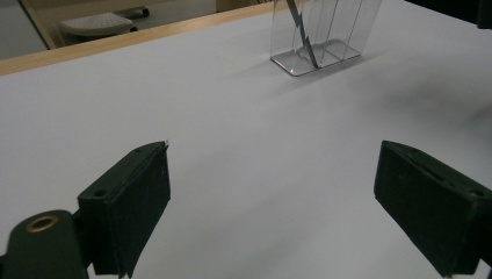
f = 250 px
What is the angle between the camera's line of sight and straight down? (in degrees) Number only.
44
